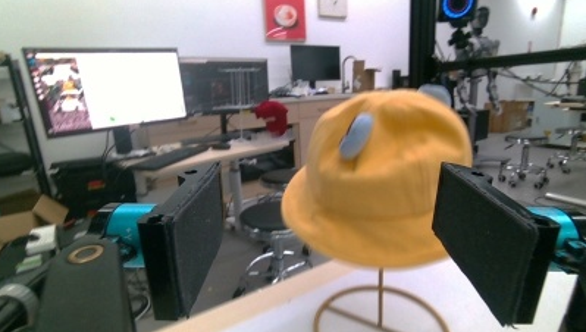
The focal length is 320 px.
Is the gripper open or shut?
The gripper is open, with its jaws wide apart.

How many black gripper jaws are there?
Two

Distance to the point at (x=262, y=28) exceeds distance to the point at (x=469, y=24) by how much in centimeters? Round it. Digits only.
209

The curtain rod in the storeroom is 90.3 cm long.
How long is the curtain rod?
90.3 cm

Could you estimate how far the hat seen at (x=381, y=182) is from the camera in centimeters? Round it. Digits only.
27

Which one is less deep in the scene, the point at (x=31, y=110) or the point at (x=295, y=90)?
point at (x=31, y=110)

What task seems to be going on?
A gripper seems to be handling a hat at a display stand.

